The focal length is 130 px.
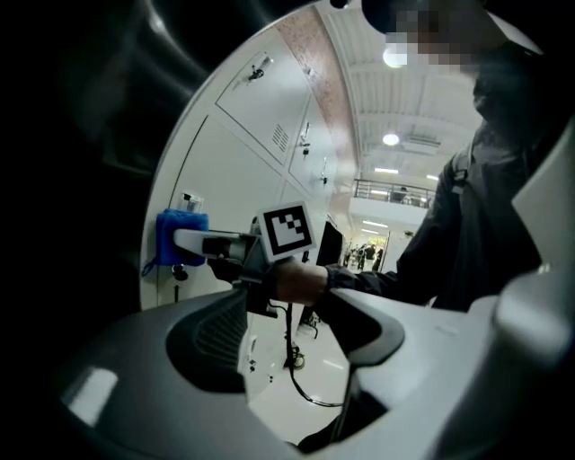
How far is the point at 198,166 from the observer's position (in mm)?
184

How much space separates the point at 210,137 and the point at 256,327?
559 mm

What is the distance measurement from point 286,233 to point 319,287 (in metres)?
0.09

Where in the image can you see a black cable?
[291,371]

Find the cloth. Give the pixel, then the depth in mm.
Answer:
(168, 251), 147 mm

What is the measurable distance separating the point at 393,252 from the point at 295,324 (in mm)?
3916

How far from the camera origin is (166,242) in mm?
145

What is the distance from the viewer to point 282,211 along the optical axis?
6.25 inches

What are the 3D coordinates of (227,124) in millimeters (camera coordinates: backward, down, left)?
(-202, -198, 114)

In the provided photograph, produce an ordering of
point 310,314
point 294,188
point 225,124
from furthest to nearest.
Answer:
point 310,314 → point 294,188 → point 225,124

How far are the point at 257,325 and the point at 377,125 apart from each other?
5.40 meters

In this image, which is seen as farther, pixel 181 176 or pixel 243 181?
pixel 243 181

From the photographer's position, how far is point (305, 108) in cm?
41.2

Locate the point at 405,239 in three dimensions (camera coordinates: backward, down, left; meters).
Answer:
(-3.308, 0.277, -3.494)

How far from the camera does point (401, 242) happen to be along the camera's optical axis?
131.14 inches

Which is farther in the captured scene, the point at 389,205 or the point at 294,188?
the point at 389,205

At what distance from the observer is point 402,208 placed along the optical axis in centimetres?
344.1

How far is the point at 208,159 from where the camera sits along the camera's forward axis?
19.6cm

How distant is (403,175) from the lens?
382.7cm
